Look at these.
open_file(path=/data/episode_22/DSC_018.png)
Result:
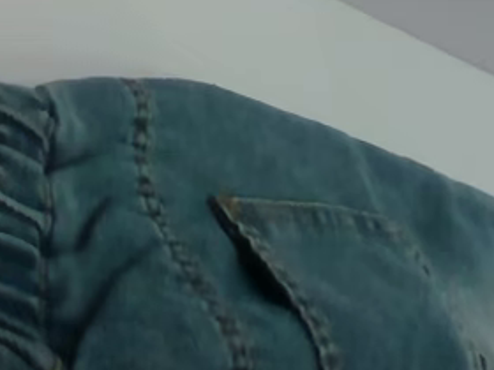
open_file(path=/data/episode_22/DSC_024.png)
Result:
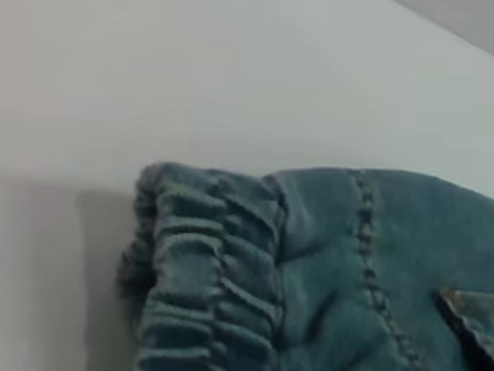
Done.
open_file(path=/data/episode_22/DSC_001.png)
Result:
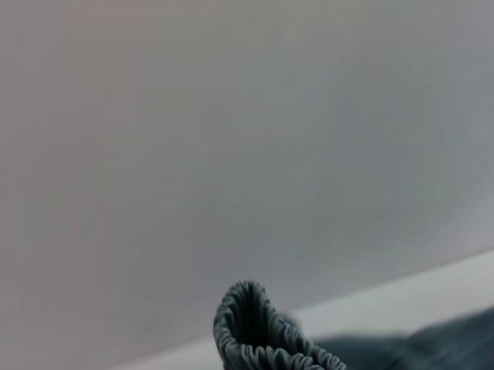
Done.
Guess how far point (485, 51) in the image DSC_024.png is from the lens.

0.494 m, roughly.

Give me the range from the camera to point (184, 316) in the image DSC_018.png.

About 0.283 m.

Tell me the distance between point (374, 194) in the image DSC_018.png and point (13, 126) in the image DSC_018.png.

approx 0.187 m

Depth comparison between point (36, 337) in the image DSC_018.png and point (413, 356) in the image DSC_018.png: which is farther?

Point (413, 356) in the image DSC_018.png is the farther one.

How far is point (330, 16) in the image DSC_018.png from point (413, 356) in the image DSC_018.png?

I get 0.209 m.

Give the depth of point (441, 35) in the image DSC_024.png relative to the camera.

The depth is 0.477 m.

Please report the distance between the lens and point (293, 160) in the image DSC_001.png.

Roughly 0.377 m.

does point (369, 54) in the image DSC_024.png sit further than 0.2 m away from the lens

yes

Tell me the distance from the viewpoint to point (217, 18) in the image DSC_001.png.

I'd say 0.308 m.

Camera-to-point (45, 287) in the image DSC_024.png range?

Its depth is about 0.267 m.

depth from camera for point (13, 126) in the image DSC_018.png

Approximately 0.264 m.

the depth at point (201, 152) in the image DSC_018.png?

Around 0.339 m.

